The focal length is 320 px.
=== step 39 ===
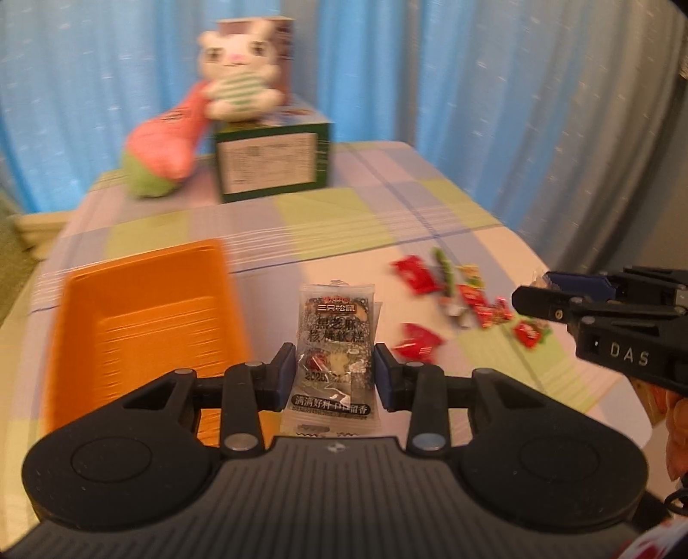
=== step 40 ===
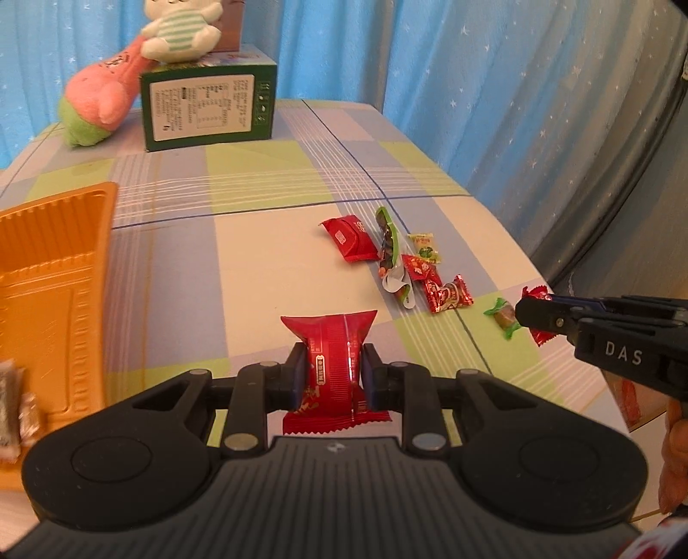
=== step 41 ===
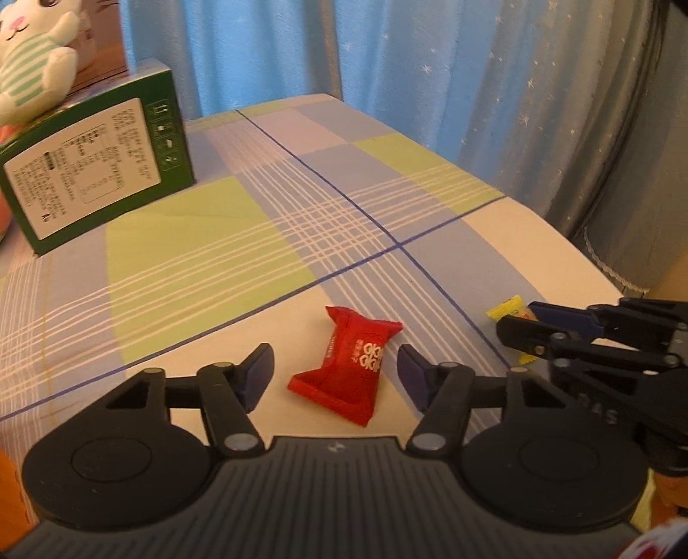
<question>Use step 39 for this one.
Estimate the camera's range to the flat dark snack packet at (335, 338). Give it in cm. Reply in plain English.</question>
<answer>In camera coordinates, the flat dark snack packet at (335, 338) has a depth of 14.9 cm.</answer>
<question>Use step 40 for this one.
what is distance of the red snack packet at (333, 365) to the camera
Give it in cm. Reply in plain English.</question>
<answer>The camera sees the red snack packet at (333, 365) at a depth of 13.7 cm.</answer>
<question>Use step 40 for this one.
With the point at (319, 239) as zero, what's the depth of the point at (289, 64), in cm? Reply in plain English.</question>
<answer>Taking the point at (319, 239) as the reference, the point at (289, 64) is farther away by 33.2 cm.</answer>
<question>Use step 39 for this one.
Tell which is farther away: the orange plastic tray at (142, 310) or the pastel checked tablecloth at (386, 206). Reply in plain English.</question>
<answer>Looking at the orange plastic tray at (142, 310) and the pastel checked tablecloth at (386, 206), the one further back is the pastel checked tablecloth.</answer>
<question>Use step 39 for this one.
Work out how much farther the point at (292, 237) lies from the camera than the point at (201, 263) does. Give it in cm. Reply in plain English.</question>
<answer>Measured from the camera, the point at (292, 237) sits behind the point at (201, 263) by 11.5 cm.</answer>
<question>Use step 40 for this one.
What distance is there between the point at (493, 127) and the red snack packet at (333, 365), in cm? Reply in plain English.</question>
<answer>The direct distance between the point at (493, 127) and the red snack packet at (333, 365) works out to 95.7 cm.</answer>
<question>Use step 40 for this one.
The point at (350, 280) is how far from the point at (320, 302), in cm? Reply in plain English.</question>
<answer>In the real scene, the point at (320, 302) and the point at (350, 280) are separated by 4.1 cm, point to point.</answer>
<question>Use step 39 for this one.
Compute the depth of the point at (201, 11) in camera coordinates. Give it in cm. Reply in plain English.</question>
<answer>The camera is separated from the point at (201, 11) by 54.4 cm.</answer>
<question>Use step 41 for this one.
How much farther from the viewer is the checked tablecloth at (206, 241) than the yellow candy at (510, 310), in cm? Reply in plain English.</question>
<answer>The range offset of the checked tablecloth at (206, 241) beyond the yellow candy at (510, 310) is 6.7 cm.</answer>
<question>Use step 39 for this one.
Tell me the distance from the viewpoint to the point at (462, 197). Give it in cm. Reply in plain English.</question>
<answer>The camera sees the point at (462, 197) at a depth of 59.9 cm.</answer>
